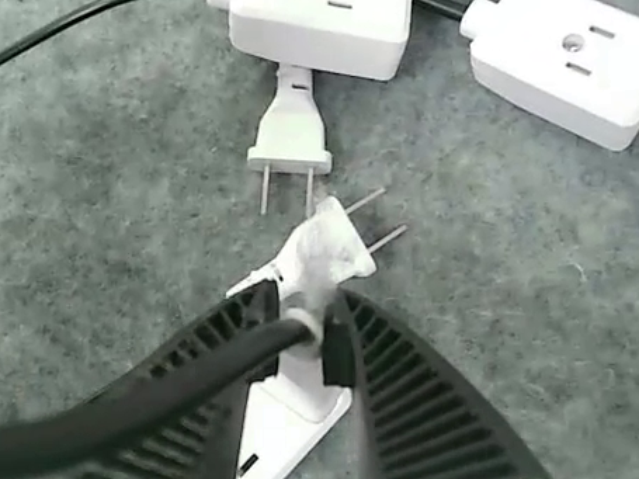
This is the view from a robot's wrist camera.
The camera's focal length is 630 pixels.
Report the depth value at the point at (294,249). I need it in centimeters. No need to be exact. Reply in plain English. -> The point at (294,249) sits 17 centimeters from the camera.
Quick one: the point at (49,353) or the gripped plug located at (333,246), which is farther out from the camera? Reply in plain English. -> Of the two, the gripped plug located at (333,246) and the point at (49,353), the farther is the point at (49,353).
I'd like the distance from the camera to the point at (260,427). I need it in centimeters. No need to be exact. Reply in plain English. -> Judging by eye, the point at (260,427) is 18 centimeters from the camera.
